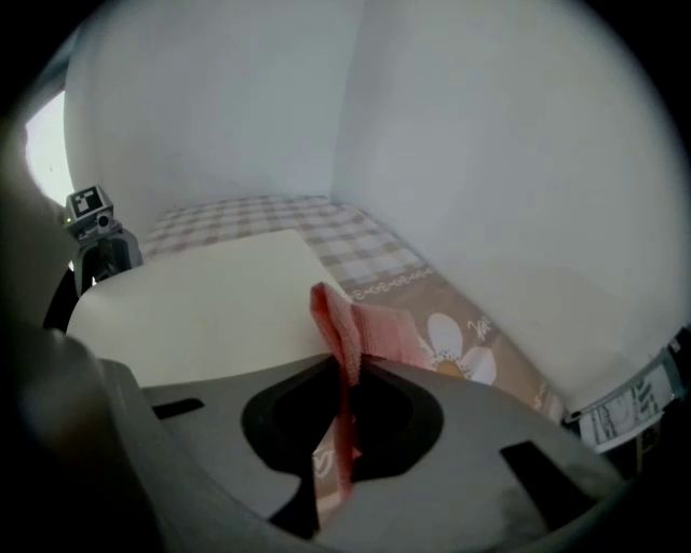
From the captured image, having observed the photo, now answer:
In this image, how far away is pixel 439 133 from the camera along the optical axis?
0.819ft

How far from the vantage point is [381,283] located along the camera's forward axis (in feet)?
0.916

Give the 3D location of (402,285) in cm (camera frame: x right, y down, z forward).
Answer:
(10.0, 2.4, 28.4)

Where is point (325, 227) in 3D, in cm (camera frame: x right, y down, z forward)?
(-5.4, -11.4, 40.1)

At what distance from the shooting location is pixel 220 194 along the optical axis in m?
0.469

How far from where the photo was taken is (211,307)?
12.7cm

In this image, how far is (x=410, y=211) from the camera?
1.224 feet

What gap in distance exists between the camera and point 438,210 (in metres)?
0.310

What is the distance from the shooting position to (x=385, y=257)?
1.117ft

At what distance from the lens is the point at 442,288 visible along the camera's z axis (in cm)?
29.6

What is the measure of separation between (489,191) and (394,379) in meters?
0.331

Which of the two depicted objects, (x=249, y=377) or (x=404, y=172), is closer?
(x=249, y=377)

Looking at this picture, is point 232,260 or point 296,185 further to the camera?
point 296,185

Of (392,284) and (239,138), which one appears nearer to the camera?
(392,284)

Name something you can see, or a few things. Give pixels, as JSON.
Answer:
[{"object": "folded pink ribbed cloth", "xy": [349, 319]}]

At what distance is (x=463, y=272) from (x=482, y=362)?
177 mm

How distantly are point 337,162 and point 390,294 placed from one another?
1.899ft

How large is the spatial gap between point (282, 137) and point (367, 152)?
316 mm
